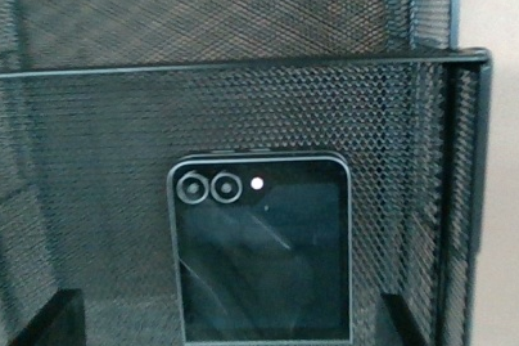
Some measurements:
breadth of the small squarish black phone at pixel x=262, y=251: 7 cm
